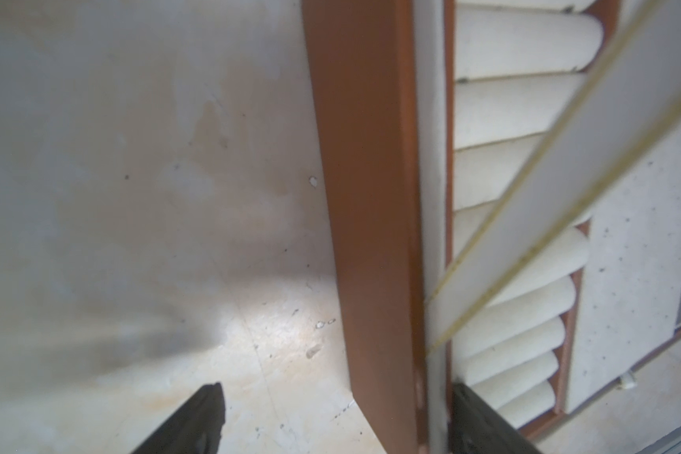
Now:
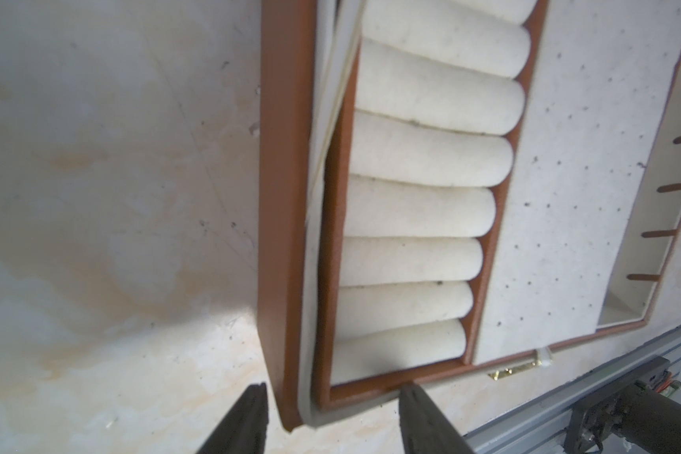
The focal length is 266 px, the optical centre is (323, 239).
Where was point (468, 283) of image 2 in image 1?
moved
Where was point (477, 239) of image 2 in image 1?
moved
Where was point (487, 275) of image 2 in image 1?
moved
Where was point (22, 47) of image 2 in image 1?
[141, 340]
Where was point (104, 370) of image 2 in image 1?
out of view
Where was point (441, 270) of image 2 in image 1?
moved
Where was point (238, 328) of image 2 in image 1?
out of view
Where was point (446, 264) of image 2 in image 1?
moved
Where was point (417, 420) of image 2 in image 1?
on the gripper
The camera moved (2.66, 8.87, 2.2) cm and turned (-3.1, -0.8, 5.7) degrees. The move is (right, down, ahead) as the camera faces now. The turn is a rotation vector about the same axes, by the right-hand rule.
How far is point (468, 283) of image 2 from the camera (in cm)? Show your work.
In image 1: it moved, so can't triangulate
Depth by eye ≈ 9.7 cm
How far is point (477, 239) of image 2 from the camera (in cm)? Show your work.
In image 1: it moved, so can't triangulate
Depth by eye ≈ 9.5 cm
